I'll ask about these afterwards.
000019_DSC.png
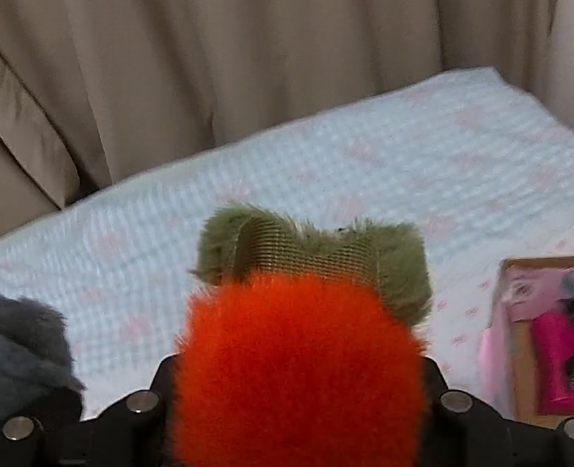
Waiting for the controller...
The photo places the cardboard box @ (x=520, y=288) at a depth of 0.343 metres.
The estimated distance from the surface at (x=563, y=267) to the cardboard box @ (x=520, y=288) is 0.046 metres.
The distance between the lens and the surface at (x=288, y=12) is 0.664 metres.
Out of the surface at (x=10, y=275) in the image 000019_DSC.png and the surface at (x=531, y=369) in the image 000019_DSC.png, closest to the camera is the surface at (x=531, y=369) in the image 000019_DSC.png.
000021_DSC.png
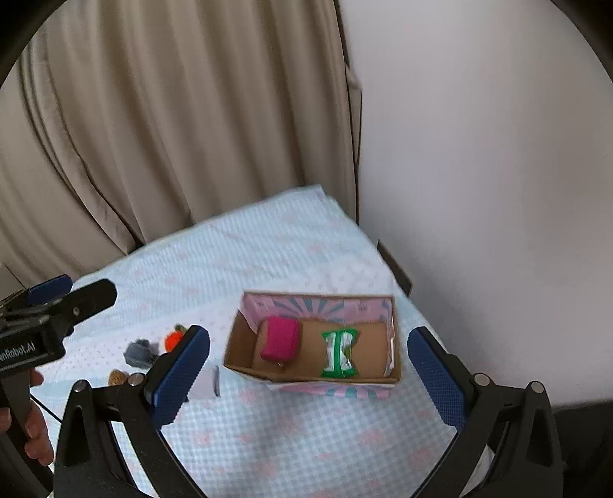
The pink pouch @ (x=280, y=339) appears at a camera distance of 0.462 metres.
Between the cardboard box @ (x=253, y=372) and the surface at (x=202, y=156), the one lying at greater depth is the surface at (x=202, y=156).
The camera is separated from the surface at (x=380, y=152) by 0.653 metres.
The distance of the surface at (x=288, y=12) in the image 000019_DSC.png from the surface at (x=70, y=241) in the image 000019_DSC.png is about 0.539 metres.
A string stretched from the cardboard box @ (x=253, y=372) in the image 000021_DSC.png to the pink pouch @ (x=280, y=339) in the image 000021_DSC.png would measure 0.106 metres.
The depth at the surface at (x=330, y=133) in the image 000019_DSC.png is 0.625 metres.
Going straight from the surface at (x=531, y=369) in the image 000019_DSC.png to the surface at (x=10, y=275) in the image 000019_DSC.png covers 0.791 metres.
